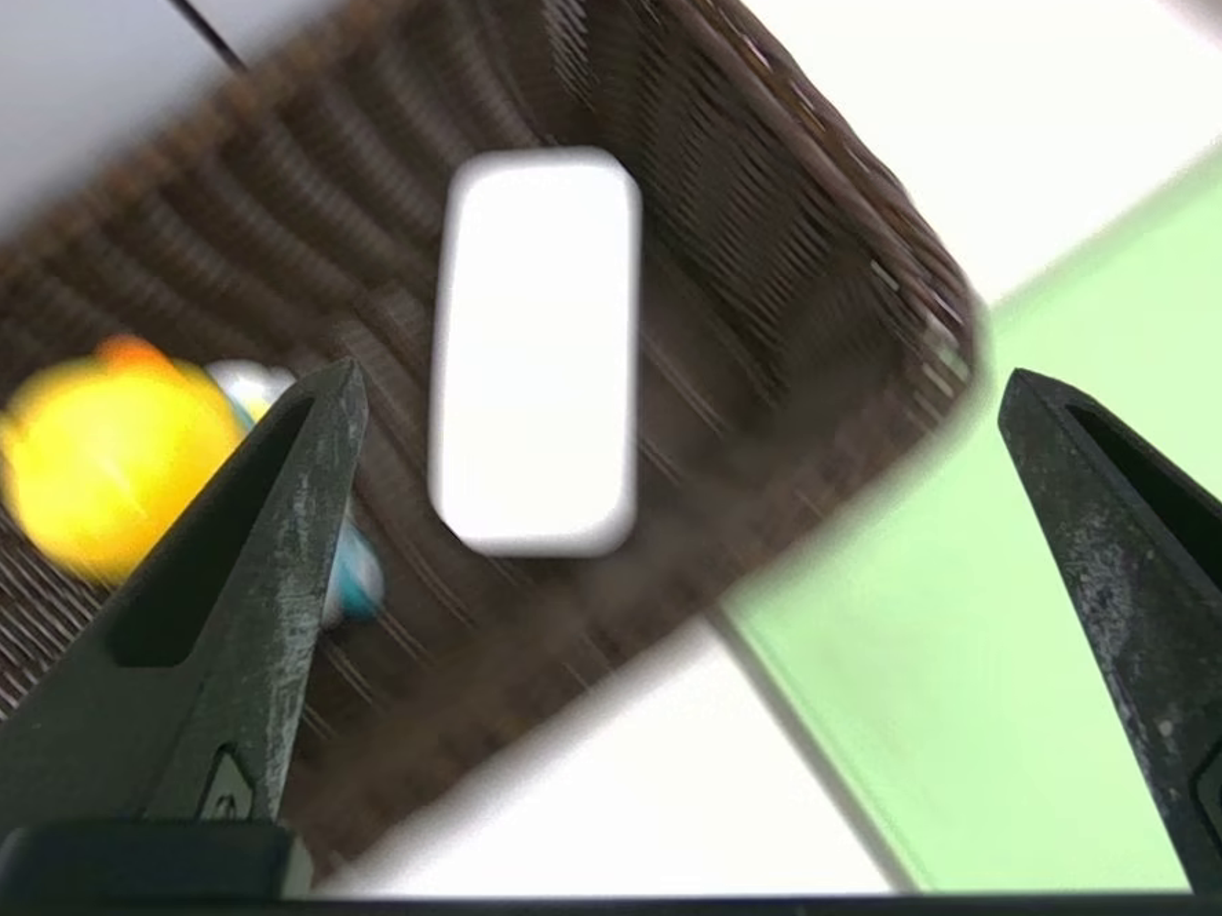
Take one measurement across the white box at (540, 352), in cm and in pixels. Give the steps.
Actual size ≈ 6.5 cm
Edges: (433, 350), (638, 354)
Size in pixels = sqrt((638 - 433)^2 + (354 - 350)^2) = 205 px
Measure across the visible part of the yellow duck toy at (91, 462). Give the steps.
Actual size ≈ 5.7 cm
Edges: (22, 532), (189, 365)
Size in pixels = sqrt((189 - 22)^2 + (532 - 365)^2) = 236 px
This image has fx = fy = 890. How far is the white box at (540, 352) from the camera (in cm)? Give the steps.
Distance from the camera = focal length * actual size / size in pixels = 890 * 6.5 / 205 = 28.2 cm
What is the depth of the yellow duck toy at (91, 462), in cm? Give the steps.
Distance from the camera = focal length * actual size / size in pixels = 890 * 5.7 / 236 = 21.5 cm
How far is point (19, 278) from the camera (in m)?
0.253
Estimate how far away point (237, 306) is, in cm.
30.6
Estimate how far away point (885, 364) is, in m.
0.220
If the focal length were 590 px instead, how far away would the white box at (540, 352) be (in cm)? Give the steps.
Distance from the camera = focal length * actual size / size in pixels = 590 * 6.5 / 205 = 18.7 cm
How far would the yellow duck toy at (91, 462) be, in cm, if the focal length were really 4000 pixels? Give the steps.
Distance from the camera = focal length * actual size / size in pixels = 4000 * 5.7 / 236 = 96.6 cm
